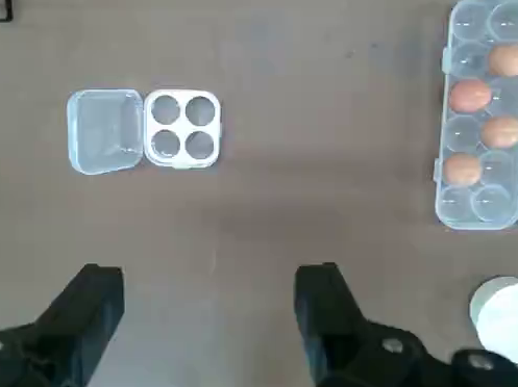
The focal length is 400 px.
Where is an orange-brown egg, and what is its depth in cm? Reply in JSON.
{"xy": [462, 170], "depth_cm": 51.0}
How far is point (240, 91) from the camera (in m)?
0.56
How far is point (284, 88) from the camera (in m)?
0.56
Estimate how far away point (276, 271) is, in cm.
59.8
